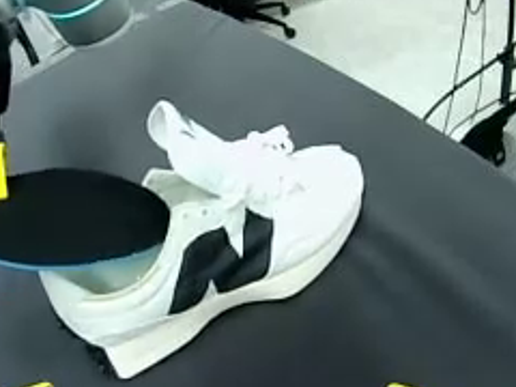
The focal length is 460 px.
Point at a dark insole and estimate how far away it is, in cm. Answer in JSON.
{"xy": [61, 220], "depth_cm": 29.9}
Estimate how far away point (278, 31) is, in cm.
257.2
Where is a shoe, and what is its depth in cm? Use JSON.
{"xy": [261, 209], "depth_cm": 35.6}
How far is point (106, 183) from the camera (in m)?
0.335
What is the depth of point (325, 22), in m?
2.544
